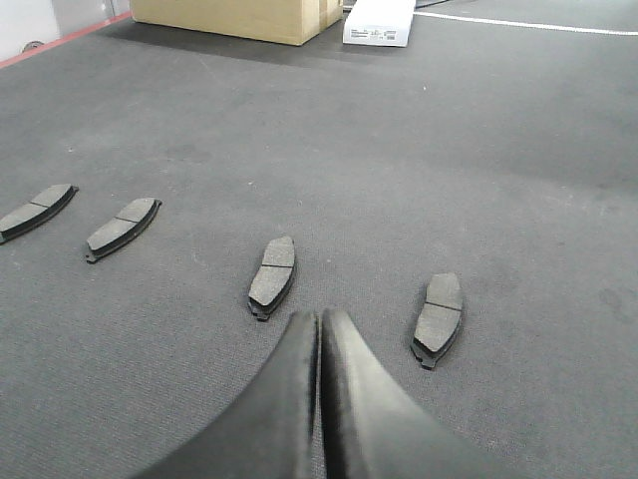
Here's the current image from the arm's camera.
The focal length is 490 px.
Q1. Compute the depth of pixel [509, 243] in camera coordinates.
A1. 54.5cm

Q2. Of pixel [473, 217] and pixel [488, 361], is the latter farther from the camera? (yes/no)
A2. no

Q3. Now find how far pixel [488, 361] is from pixel [509, 243].
A3. 17.0cm

Q4. What distance is pixel [415, 395] from the camera at?
A4. 39.5cm

Q5. what is distance of pixel [403, 377] to the camera
A5. 40.7cm

Q6. Which is closer to the camera if you compare pixel [238, 126] and pixel [73, 67]?
A6. pixel [238, 126]

